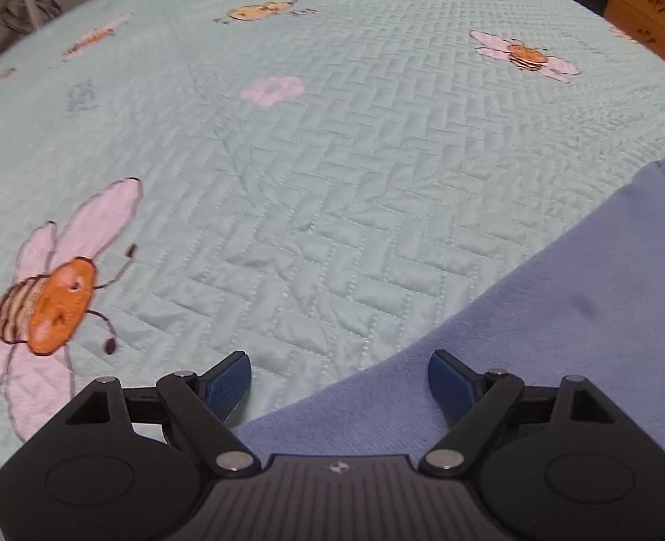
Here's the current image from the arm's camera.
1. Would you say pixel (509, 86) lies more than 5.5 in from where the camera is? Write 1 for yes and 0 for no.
1
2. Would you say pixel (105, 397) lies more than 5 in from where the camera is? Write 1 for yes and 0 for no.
0
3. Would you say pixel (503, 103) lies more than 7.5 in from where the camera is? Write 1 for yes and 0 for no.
1
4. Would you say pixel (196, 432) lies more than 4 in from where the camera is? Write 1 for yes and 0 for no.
0
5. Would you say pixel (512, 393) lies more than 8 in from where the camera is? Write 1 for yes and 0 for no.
0
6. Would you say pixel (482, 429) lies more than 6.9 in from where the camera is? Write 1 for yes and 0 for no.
0
